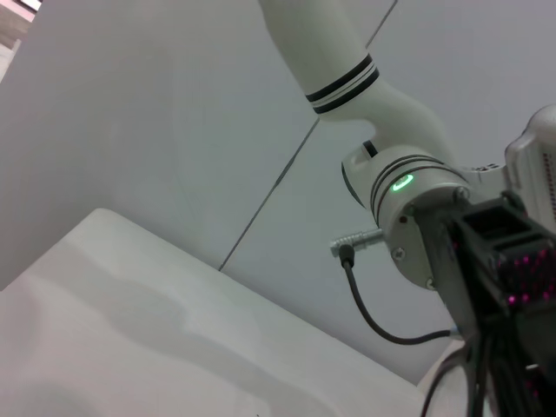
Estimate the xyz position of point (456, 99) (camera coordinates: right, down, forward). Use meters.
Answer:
(0.224, -0.143, 0.686)

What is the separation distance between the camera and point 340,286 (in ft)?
2.506

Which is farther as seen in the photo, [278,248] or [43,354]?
[278,248]

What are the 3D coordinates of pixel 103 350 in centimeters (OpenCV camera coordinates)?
(-14.2, 11.1, 41.7)

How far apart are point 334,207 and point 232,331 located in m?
0.234

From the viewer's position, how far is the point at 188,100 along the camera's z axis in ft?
2.156

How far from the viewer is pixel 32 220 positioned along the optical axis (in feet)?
2.269

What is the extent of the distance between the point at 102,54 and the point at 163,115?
0.097 m

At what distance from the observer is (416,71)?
2.194 ft

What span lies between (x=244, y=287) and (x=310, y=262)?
0.329 feet

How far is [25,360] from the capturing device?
1.173 ft

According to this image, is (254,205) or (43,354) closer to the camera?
(43,354)

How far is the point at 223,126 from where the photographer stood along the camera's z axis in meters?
0.672

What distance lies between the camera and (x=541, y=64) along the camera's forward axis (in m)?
0.682

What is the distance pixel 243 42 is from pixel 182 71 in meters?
0.082

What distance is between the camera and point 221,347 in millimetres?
535

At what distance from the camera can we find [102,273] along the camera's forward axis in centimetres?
52.2

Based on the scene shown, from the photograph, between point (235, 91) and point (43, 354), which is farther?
point (235, 91)

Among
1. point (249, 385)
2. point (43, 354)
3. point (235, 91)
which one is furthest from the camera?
point (235, 91)

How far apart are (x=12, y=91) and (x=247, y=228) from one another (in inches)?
13.09

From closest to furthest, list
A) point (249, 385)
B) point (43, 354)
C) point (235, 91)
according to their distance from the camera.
point (43, 354), point (249, 385), point (235, 91)

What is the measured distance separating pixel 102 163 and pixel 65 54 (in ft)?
0.449

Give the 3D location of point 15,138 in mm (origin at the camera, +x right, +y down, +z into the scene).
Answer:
(-333, -88, 659)
